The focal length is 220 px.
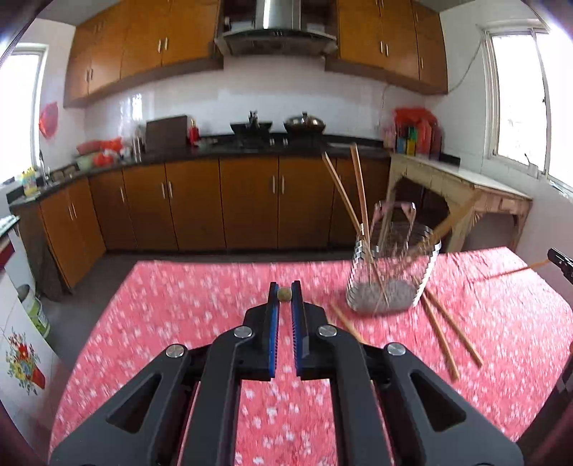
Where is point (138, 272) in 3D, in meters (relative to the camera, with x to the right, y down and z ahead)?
(-0.310, 0.084, 0.383)

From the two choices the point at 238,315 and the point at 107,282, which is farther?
the point at 107,282

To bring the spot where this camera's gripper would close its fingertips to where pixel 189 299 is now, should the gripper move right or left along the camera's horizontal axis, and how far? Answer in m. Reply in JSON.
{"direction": "left", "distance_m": 0.166}

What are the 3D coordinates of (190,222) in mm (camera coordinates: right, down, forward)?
(-652, -72, 1416)

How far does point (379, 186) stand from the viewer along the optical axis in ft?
4.718

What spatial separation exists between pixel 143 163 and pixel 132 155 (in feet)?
1.941

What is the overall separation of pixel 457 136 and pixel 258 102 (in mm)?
1742

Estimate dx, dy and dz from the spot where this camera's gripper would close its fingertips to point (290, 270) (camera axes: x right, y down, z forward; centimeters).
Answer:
(0.9, 3.9, 30.4)

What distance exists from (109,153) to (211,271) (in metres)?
1.882

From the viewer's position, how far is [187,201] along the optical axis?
1.349 m

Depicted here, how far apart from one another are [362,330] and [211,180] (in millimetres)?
1260

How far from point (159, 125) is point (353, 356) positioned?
2.057 metres

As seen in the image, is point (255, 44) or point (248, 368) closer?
point (248, 368)

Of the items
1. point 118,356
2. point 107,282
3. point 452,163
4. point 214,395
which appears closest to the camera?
point 214,395

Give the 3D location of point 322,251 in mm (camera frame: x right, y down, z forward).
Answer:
(272, 140, 1632)

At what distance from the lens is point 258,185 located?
1.360 metres

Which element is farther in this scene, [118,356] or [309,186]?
[309,186]

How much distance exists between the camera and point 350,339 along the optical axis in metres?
0.070

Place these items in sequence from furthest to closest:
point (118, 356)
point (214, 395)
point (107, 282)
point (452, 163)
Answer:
point (452, 163), point (107, 282), point (118, 356), point (214, 395)

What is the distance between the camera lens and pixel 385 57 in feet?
3.804

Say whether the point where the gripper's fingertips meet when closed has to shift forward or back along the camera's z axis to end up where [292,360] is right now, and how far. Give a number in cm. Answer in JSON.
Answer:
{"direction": "forward", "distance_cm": 12.2}

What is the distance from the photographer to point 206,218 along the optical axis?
4.651 ft

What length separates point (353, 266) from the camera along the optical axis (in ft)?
1.073

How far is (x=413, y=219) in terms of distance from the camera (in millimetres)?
326

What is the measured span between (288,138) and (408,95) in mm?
1361

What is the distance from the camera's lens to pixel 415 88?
1.479 m

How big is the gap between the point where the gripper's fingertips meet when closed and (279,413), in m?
0.173
